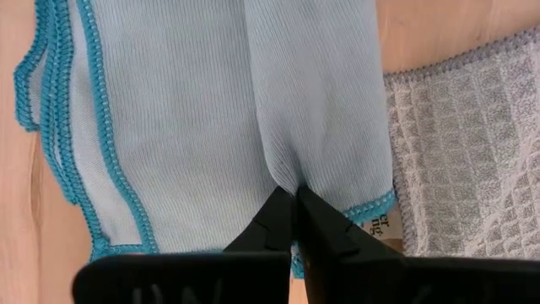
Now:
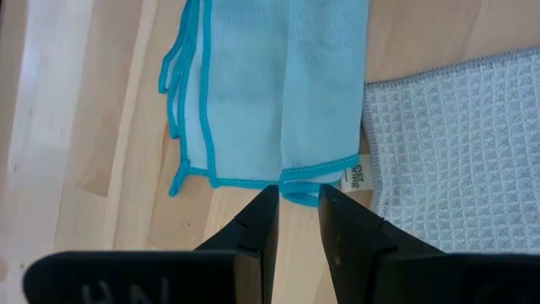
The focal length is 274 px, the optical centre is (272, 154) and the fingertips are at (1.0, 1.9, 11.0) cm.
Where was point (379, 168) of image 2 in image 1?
[411, 209]
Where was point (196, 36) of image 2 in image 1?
[70, 24]
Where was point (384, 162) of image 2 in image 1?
[416, 199]
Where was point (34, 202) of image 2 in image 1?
out of view
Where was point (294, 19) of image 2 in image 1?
out of view
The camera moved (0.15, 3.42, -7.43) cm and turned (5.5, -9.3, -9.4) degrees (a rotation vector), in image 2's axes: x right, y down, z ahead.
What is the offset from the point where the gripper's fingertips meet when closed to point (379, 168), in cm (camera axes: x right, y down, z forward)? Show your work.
Match in image 1: (411, 209)
Lens distortion: small
Corrected for the turn = (411, 209) rotated by (-5.5, 9.3, 9.4) degrees = (463, 273)
Parallax in y = 273 - 168 = 105 px
Pixels from centre = 273 - 154 = 119 px
Depth = (focal length * move down - pixels from centre * move ahead) / parallax = (274 * 3.42 - 119 * (-7.43)) / 105 = (937.08 - (-884.17)) / 105 = 1821.25 / 105 = 17.3 cm
Right of the camera = (x - centre x) * depth / focal length = (379 - 272) * 17.3 / 274 = 6.8 cm
Down from the camera = (y - centre y) * depth / focal length = (168 - 154) * 17.3 / 274 = 0.9 cm
Offset = (right, down, depth) - fingertips = (6.8, 0.9, 17.3) - (1.0, 1.9, 11.0) = (5.8, -1.0, 6.3) cm
Would closing now pinch that exact spot? no
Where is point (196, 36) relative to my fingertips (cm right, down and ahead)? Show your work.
Match in image 1: (70, 24)
Lens distortion: small
Corrected for the turn = (70, 24) rotated by (-5.5, 9.3, 9.4) degrees = (156, 41)
Parallax in x = 156 - 196 = -40 px
Pixels from centre = 156 - 272 = -116 px
Depth = (focal length * move right - pixels from centre * move ahead) / parallax = (274 * 0.15 - (-116) * (-7.43)) / (-40) = (41.1 - 861.88) / (-40) = -820.78 / (-40) = 20.5 cm
Right of the camera = (x - centre x) * depth / focal length = (196 - 272) * 20.5 / 274 = -5.7 cm
Down from the camera = (y - centre y) * depth / focal length = (36 - 154) * 20.5 / 274 = -8.8 cm
Offset = (right, down, depth) - fingertips = (-5.7, -8.8, 20.5) - (1.0, 1.9, 11.0) = (-6.7, -10.7, 9.5) cm
Would closing now pinch that exact spot? no
